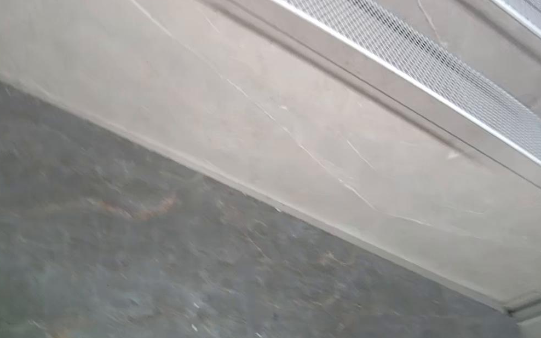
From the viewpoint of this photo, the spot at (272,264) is 53.3 cm away.
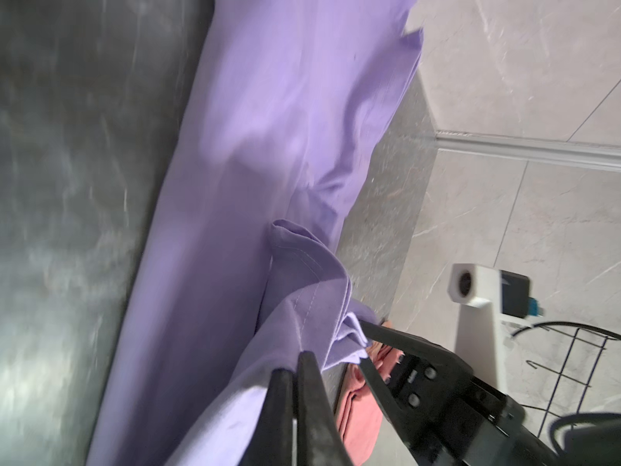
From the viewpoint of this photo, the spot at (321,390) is 7.5 cm away.
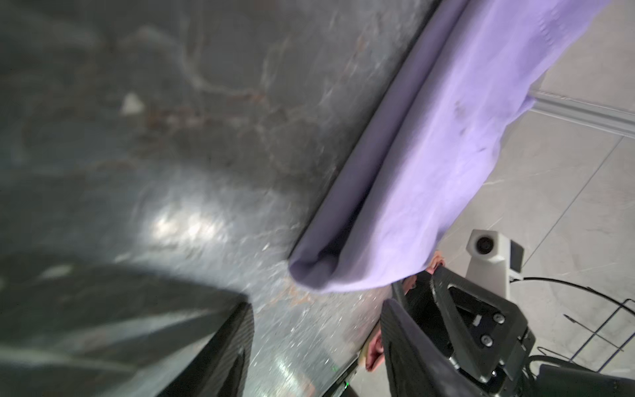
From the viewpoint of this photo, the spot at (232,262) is 7.6 cm away.
